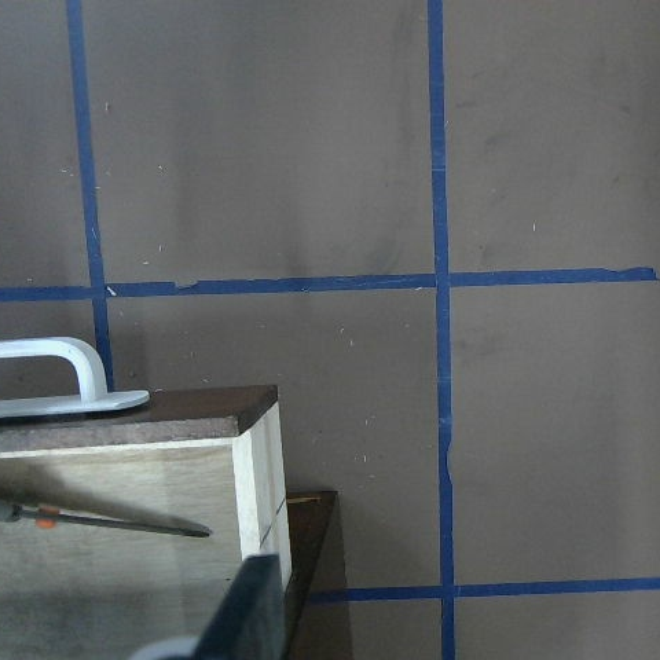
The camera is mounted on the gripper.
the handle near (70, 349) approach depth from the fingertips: 18.2cm
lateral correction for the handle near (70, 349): Left: 20.2cm
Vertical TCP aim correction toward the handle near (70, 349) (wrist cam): Up
